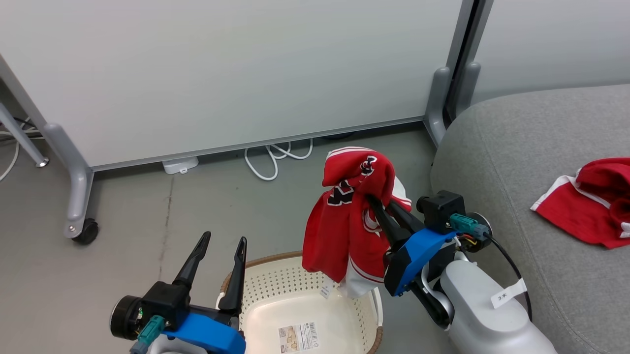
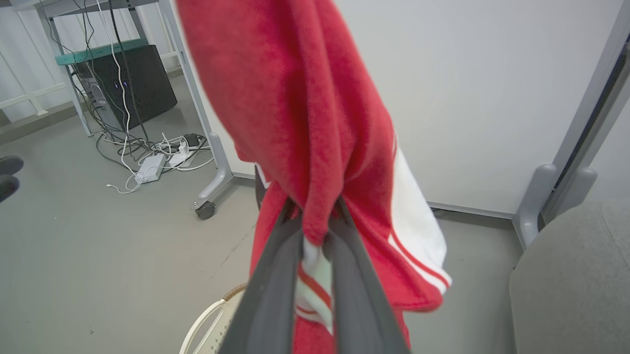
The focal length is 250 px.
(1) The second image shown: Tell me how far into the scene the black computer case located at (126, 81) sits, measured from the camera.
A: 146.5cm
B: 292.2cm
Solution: A
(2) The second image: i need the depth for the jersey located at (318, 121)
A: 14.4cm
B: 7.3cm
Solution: B
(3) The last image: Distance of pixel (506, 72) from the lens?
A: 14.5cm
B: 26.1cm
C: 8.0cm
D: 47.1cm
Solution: D
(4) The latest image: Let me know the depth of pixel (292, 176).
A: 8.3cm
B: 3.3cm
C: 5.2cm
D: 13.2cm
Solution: A
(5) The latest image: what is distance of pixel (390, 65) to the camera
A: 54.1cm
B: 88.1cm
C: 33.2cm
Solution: A
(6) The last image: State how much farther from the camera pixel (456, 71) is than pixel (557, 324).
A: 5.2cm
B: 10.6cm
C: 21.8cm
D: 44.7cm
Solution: C
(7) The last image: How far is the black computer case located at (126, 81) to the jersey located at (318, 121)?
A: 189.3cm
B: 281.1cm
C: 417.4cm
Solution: A
